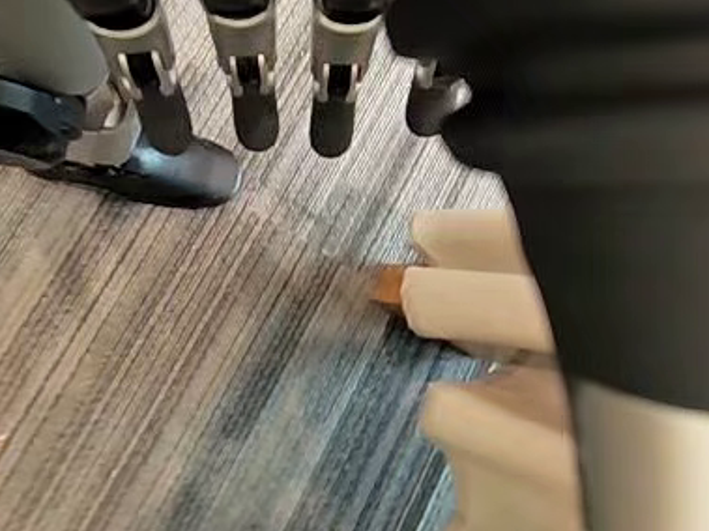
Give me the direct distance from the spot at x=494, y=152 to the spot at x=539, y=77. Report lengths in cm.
1.0 cm

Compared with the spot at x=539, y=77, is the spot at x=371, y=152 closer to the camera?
no

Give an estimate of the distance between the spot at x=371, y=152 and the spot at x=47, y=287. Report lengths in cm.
34.5 cm

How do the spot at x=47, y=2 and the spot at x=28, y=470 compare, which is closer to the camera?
the spot at x=47, y=2

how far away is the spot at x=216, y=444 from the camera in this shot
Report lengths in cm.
52.9 cm

